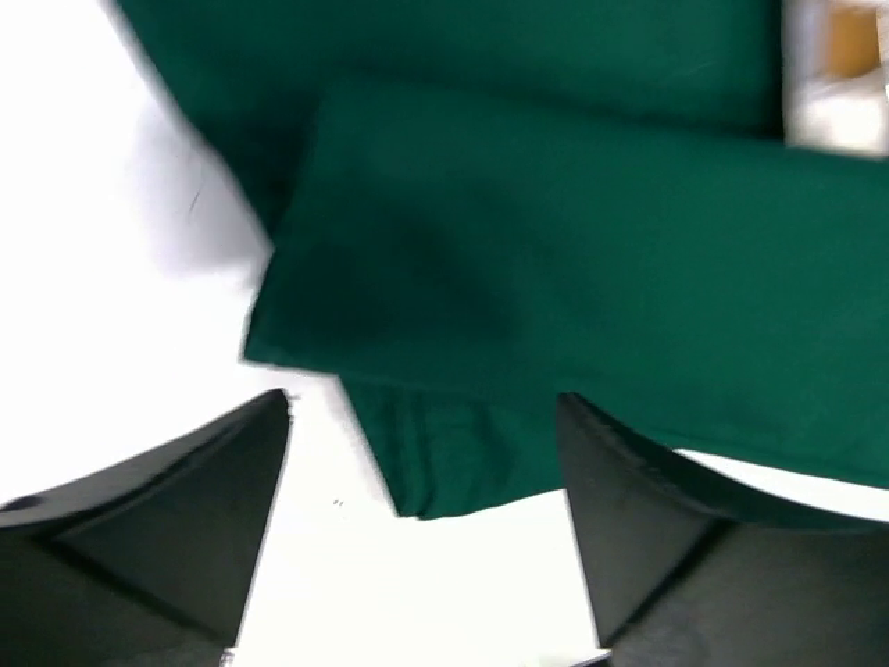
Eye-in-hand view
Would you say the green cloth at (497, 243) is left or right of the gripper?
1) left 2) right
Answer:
2)
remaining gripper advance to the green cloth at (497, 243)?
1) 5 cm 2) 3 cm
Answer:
1)
